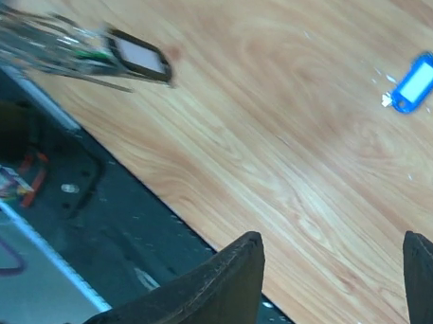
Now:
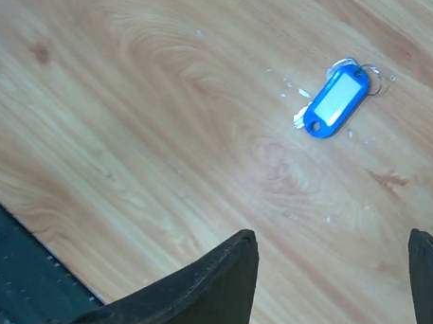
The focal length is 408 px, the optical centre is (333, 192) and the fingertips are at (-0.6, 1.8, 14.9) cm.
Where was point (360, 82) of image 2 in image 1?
out of view
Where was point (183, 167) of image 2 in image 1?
[289, 139]
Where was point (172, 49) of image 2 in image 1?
[284, 47]
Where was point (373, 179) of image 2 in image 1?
out of view
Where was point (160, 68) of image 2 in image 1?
[273, 61]
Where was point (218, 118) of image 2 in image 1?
[320, 100]
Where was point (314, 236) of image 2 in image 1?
[397, 190]
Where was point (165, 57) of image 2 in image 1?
[277, 52]
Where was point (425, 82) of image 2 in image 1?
out of view
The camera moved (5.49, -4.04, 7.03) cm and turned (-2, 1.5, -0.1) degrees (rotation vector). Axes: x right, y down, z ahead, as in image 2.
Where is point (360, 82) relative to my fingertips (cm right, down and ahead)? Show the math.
Same point in image 1: out of view, so can't triangulate
Estimated depth: about 23.6 cm
Right of the camera = (x - centre x) * depth / focal length = (360 - 333) * 23.6 / 408 = 1.6 cm
Down from the camera = (y - centre y) * depth / focal length = (82 - 192) * 23.6 / 408 = -6.4 cm
Offset = (right, down, depth) - fingertips = (1.6, -6.4, 23.6) - (-0.6, 1.8, 14.9) = (2.2, -8.2, 8.7) cm
Is that point where the fingertips would close? no
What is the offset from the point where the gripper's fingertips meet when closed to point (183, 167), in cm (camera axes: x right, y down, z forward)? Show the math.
Same point in image 1: (289, 139)
Lens distortion: small
Without the rotation = (289, 139) rotated by (2, -1.5, 0.1) degrees = (278, 124)
Disparity in x = 278 - 183 = 95 px
Pixels from centre = 278 - 333 = -55 px
Depth = (focal length * move right - pixels from centre * move ahead) / disparity = (408 * 5.49 - (-55) * 7.03) / 95 = (2239.92 - (-386.65)) / 95 = 2626.57 / 95 = 27.6 cm
Right of the camera = (x - centre x) * depth / focal length = (183 - 333) * 27.6 / 408 = -10.1 cm
Down from the camera = (y - centre y) * depth / focal length = (167 - 192) * 27.6 / 408 = -1.7 cm
Offset = (right, down, depth) - fingertips = (-10.1, -1.7, 27.6) - (-0.6, 1.8, 14.9) = (-9.5, -3.5, 12.7) cm
Is that point where the fingertips would close? no
